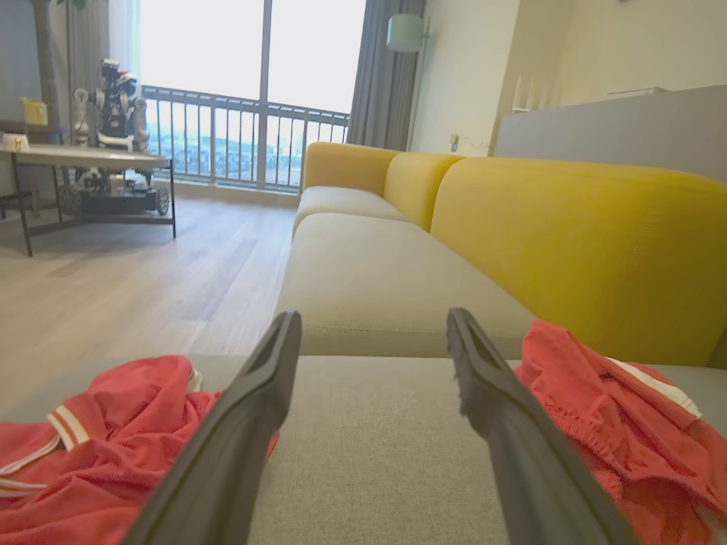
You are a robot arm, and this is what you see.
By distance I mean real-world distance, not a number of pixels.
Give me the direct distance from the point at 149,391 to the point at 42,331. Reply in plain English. Around 1182 mm, point to point.
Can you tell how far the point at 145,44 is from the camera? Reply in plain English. 3554 mm.
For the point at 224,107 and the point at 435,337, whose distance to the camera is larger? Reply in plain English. The point at 224,107.
